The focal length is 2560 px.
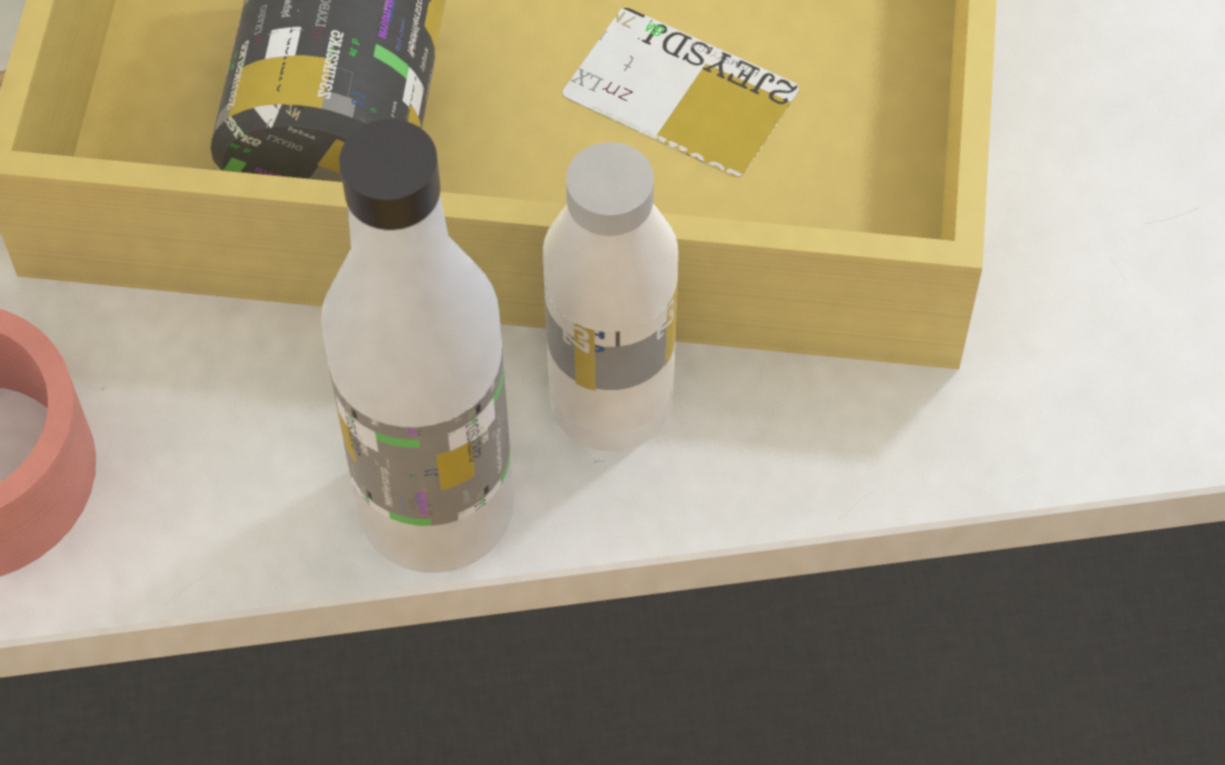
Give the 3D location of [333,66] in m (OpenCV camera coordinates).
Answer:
(-0.107, -0.122, 0.983)

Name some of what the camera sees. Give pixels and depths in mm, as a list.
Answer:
- bottle [415,362]: 838 mm

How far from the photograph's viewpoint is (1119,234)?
3.415ft

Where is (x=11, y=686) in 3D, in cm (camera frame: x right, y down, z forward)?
(-46.1, 23.3, 196.0)

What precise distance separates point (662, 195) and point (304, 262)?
6.00 inches

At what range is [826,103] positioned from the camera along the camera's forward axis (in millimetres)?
1070

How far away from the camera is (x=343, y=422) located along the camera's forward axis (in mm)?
896

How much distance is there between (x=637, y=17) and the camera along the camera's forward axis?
3.581ft

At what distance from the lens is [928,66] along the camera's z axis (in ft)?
3.541

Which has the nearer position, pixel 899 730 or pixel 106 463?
pixel 106 463

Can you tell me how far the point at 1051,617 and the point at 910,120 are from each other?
0.990m

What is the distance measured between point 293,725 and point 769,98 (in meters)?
1.001

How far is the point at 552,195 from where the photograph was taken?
41.24 inches

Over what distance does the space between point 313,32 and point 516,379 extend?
0.156 metres

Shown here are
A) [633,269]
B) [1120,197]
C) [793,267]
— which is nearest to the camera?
[633,269]

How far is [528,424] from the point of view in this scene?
39.29 inches

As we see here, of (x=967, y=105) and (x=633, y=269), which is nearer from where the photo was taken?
(x=633, y=269)

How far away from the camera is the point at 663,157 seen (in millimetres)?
1057
